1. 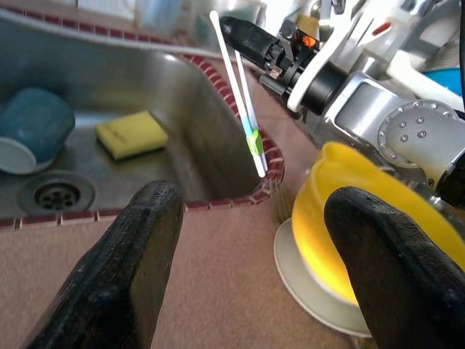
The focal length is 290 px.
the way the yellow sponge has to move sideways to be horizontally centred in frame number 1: right.
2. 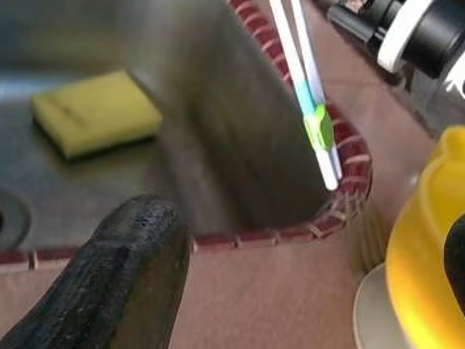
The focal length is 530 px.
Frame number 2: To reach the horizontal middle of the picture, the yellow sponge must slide right.
